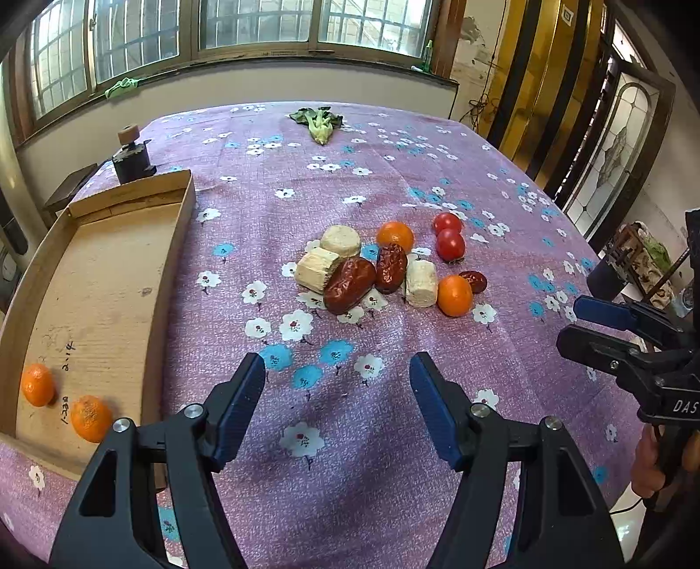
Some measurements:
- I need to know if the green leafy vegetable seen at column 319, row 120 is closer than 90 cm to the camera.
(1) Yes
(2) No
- 1
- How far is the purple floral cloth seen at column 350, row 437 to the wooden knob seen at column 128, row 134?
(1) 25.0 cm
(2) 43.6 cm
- 2
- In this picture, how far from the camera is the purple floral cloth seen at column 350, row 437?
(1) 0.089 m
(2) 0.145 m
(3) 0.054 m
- 2
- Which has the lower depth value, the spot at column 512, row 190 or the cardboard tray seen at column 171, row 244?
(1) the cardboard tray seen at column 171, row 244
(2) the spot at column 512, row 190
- 1
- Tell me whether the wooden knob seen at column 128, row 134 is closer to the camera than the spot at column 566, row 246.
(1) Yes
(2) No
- 1
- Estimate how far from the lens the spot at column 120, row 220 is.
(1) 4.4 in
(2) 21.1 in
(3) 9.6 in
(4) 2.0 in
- 3
